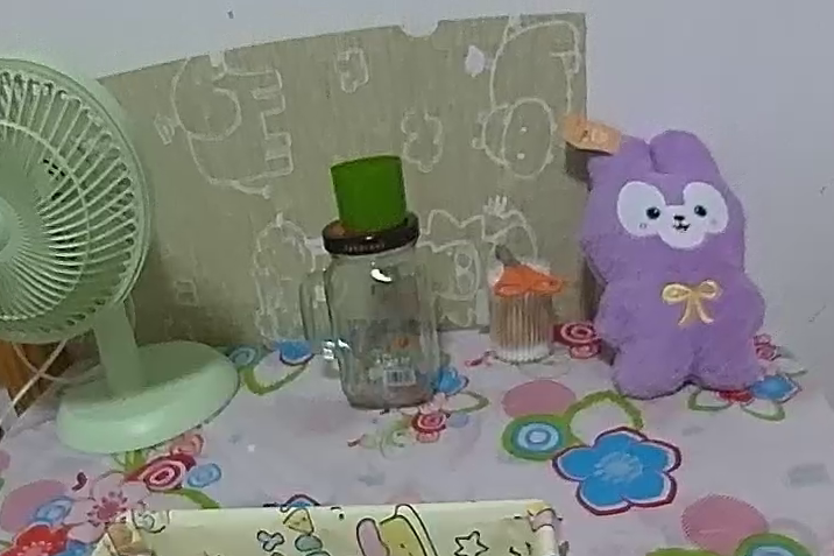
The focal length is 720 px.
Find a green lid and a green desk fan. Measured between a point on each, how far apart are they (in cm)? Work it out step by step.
Green lid: pixel (372, 199), depth ≈ 49.7 cm
Green desk fan: pixel (16, 194), depth ≈ 39.9 cm
Gap in the image plane ≈ 22.7 cm
Depth gap = 49.7 - 39.9 = 9.8 cm
Distance = √(gap in the image plane² + depth gap²) = √(22.7² + 9.8²) = 24.7 cm
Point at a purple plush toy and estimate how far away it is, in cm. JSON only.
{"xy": [663, 225], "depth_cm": 52.3}
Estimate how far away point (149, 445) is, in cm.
54.5
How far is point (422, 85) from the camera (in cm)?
58.2
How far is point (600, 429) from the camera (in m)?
0.502
